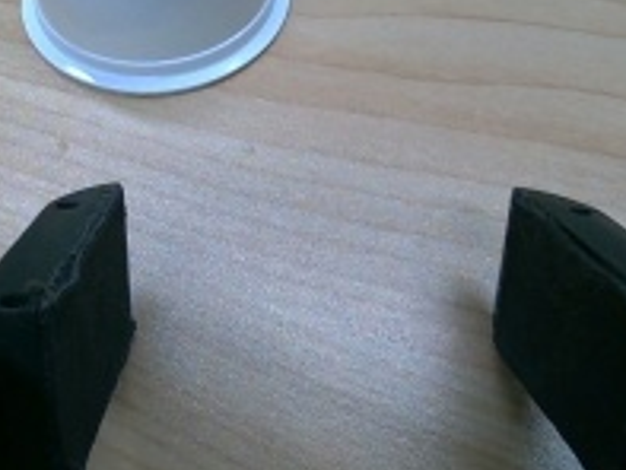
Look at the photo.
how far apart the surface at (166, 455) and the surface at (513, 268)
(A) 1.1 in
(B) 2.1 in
(B) 2.1 in
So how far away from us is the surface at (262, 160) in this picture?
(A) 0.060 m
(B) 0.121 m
(B) 0.121 m
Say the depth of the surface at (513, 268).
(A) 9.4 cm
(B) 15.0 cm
(A) 9.4 cm
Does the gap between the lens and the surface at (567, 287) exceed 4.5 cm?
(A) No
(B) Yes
(B) Yes
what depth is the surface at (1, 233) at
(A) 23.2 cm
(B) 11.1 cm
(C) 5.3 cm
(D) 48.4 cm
(B) 11.1 cm
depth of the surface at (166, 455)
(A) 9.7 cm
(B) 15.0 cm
(A) 9.7 cm
